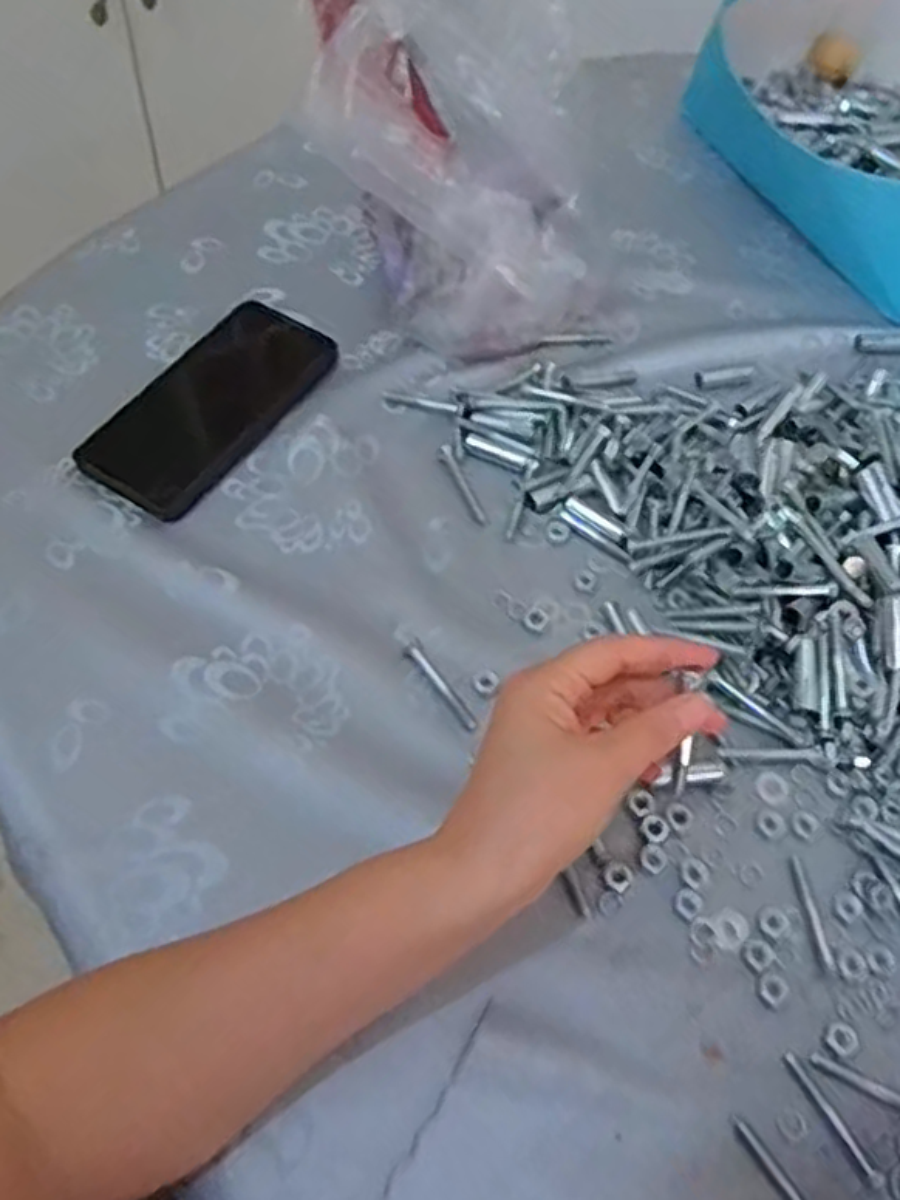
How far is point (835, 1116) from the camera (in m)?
0.395
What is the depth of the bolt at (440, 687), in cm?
49.6
